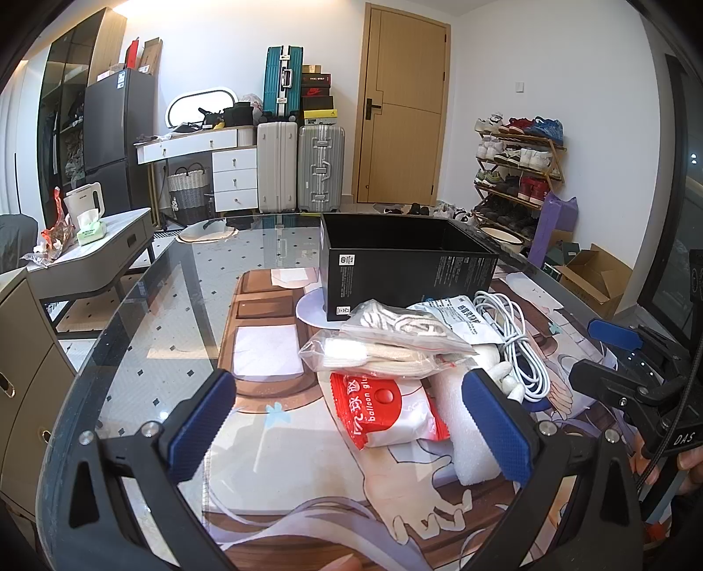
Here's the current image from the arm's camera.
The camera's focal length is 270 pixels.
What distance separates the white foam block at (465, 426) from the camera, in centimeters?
13
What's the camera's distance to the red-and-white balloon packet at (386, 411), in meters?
0.15
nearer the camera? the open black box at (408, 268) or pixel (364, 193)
open black box at (408, 268)
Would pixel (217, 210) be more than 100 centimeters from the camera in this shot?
yes
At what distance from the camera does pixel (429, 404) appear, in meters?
0.16
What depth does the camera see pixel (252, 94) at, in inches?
66
